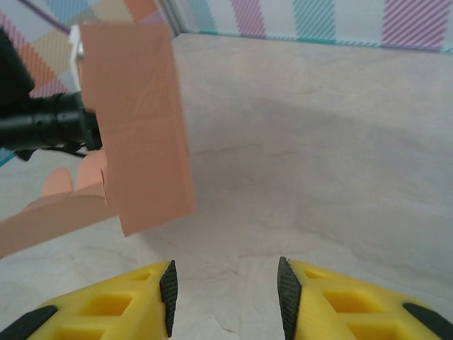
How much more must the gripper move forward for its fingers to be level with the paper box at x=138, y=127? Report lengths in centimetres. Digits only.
6.2
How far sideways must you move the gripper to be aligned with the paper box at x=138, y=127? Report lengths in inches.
left by 1.7
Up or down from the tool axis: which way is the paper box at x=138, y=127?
up
